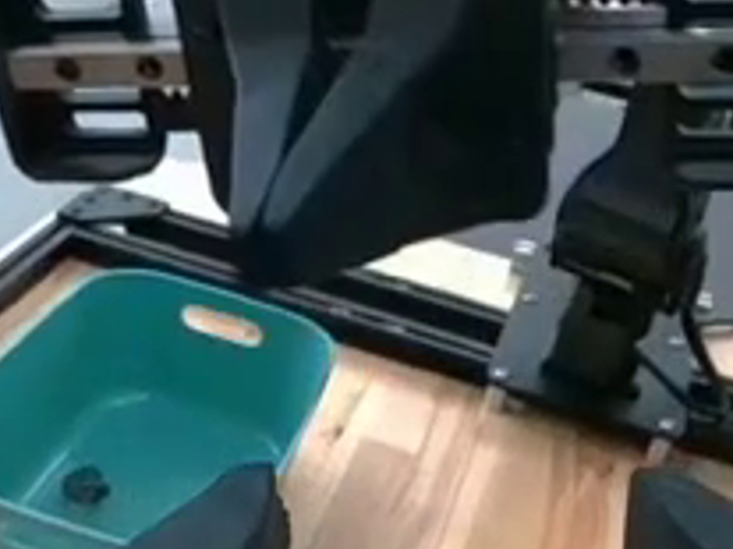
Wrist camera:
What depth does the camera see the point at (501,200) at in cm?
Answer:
23.7
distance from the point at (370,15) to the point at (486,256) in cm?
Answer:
69.5
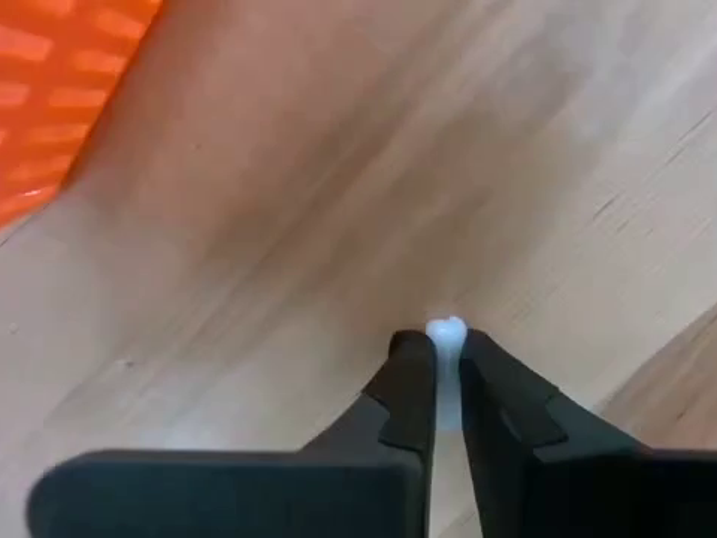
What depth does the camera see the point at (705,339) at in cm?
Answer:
9.9
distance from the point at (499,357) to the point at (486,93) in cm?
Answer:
4.9
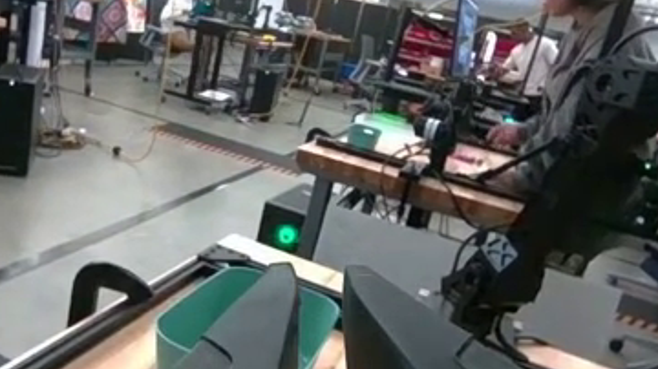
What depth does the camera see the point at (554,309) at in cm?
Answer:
168.0
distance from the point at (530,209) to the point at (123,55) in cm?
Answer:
634.3
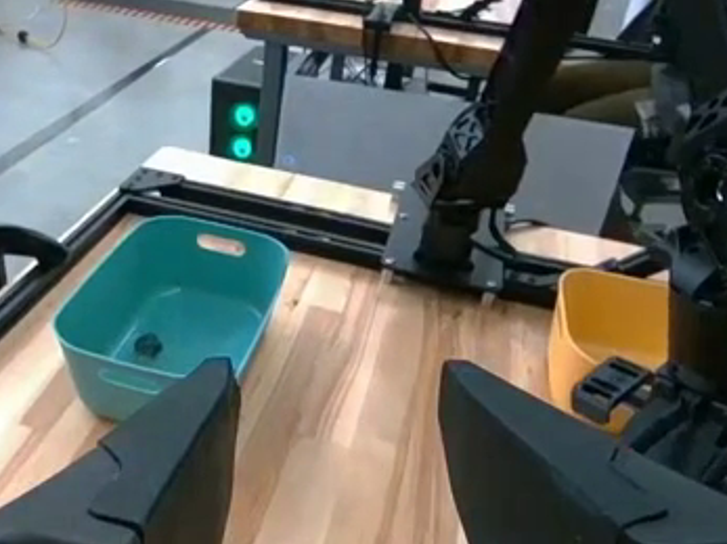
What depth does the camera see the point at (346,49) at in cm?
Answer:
172.0
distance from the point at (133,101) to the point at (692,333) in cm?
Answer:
340.0
